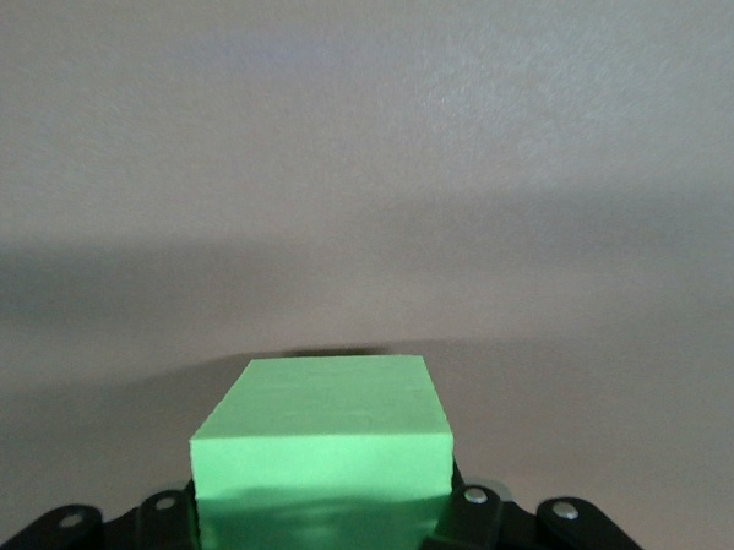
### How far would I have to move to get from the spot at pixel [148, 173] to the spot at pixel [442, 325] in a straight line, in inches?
4.9 in

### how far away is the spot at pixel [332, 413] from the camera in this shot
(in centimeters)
12.3 cm

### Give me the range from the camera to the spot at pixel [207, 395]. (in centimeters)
18.7 cm

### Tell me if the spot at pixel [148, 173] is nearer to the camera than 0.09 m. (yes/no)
no

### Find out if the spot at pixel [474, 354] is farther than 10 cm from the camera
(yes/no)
yes

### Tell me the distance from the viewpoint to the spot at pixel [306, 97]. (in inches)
6.6 in

